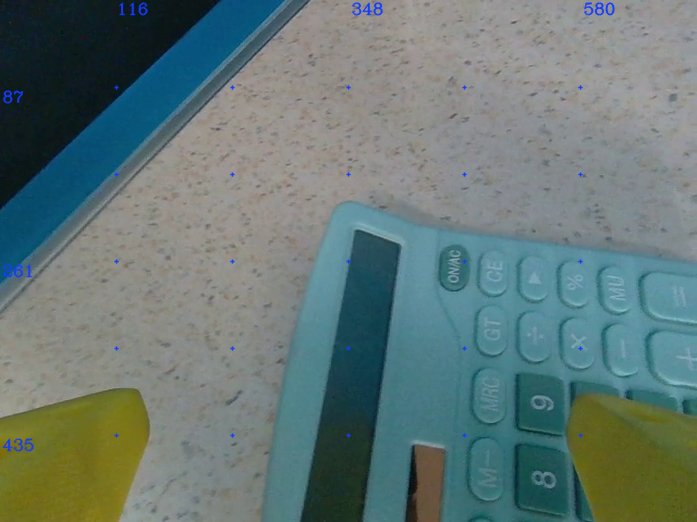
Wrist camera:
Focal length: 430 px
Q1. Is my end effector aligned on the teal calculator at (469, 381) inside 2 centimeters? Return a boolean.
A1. false

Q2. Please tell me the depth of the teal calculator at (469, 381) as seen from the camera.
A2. approx. 13.5 centimeters

